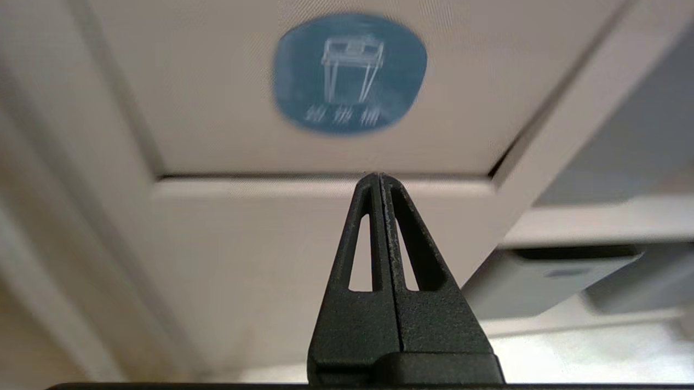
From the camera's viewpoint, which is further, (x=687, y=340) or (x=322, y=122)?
(x=687, y=340)

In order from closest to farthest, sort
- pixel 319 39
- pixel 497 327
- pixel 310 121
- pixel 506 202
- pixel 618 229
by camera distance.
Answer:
pixel 319 39 < pixel 310 121 < pixel 506 202 < pixel 618 229 < pixel 497 327

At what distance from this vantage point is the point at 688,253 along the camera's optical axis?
649 mm

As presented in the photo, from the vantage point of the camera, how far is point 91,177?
0.254 metres

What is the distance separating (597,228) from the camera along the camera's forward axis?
48.4cm

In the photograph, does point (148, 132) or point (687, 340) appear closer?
point (148, 132)

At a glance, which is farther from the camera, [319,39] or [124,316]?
[124,316]

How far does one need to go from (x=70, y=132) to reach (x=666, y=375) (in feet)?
3.868

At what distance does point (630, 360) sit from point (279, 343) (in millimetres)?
828

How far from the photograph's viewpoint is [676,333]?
2.922 feet

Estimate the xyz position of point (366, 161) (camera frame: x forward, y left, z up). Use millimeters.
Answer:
(310, -16, 29)

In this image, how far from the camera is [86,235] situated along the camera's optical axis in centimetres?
29.1

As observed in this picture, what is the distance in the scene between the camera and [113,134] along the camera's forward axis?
0.762 ft

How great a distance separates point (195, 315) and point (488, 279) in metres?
0.492

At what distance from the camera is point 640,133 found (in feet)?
1.293

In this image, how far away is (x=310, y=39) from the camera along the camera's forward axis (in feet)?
0.687

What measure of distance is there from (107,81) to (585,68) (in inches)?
12.14

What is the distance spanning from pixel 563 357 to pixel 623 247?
13.80 inches

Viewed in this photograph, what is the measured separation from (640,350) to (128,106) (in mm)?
1130

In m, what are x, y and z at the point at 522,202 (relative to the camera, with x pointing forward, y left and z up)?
(0.365, -0.179, -0.008)

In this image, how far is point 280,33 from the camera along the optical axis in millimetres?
203

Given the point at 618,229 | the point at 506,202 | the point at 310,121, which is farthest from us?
the point at 618,229

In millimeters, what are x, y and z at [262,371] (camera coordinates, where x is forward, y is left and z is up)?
(707, 169, -351)
